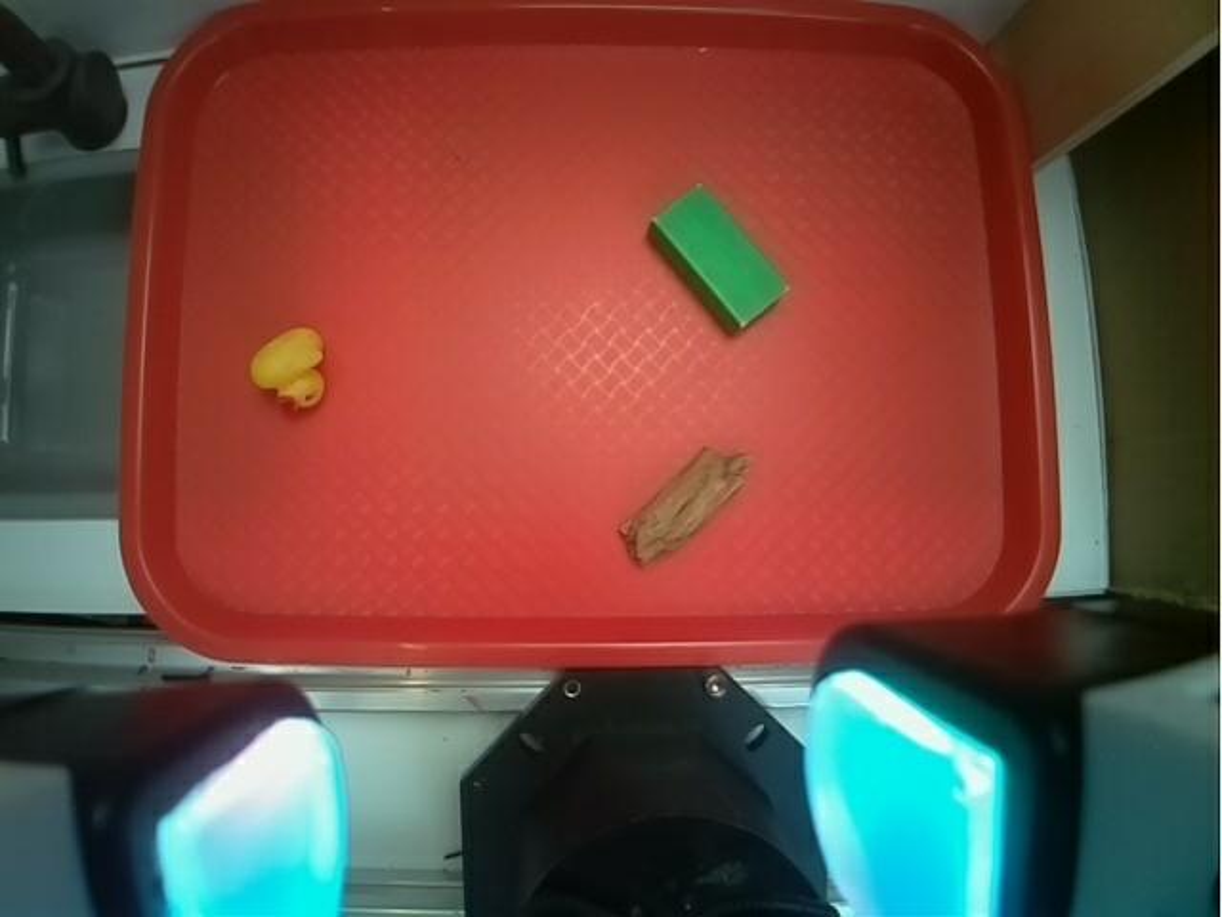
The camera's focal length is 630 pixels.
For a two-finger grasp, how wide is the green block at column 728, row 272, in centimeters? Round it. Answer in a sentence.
In reality, the green block at column 728, row 272 is 4 cm wide.
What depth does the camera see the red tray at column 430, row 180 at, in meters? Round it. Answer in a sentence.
The range from the camera to the red tray at column 430, row 180 is 0.30 m.
